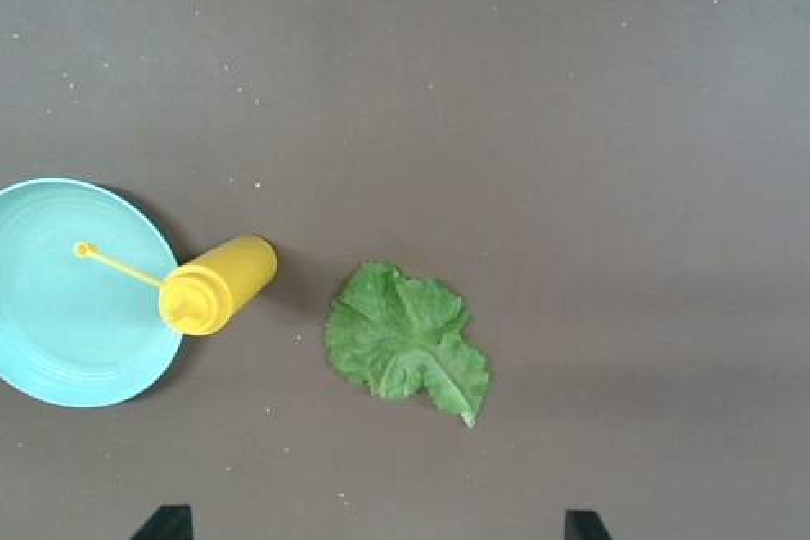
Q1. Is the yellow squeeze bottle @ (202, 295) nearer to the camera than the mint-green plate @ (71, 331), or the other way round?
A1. yellow squeeze bottle

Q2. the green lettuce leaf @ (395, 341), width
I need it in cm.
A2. 14.3

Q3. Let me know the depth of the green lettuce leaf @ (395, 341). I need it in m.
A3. 0.550

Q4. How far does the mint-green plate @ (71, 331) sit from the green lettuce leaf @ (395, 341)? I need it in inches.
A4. 11.3

